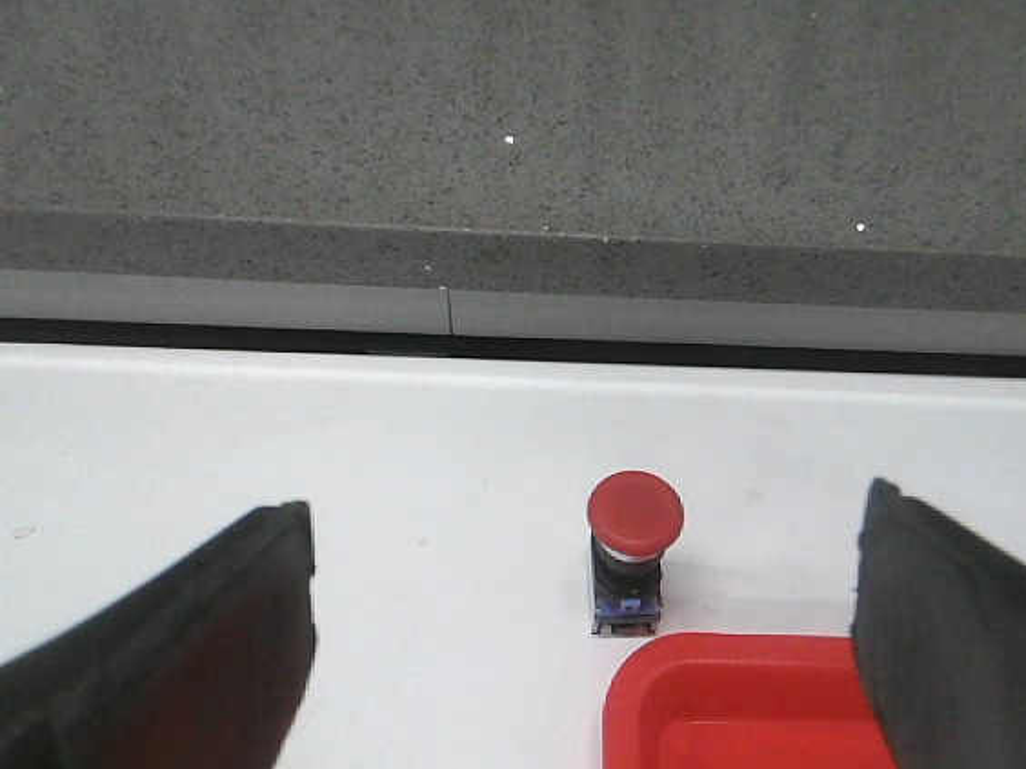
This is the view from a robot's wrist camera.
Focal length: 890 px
Operator: Is the red cap seen at x=632, y=509 too wide to fit between gripper fingers that open to 20 mm?
(A) Yes
(B) No
Robot: (A)
Operator: To move the red cap seen at x=632, y=509 onto the spot where the red tray seen at x=730, y=731 is, which way and how far in camera left/right, up/down and forward/back?
(A) right by 41 mm, then down by 94 mm, then forward by 15 mm
(B) left by 41 mm, then up by 94 mm, then forward by 15 mm
(C) right by 41 mm, then up by 94 mm, then forward by 15 mm
(D) left by 41 mm, then down by 94 mm, then forward by 15 mm
Robot: (A)
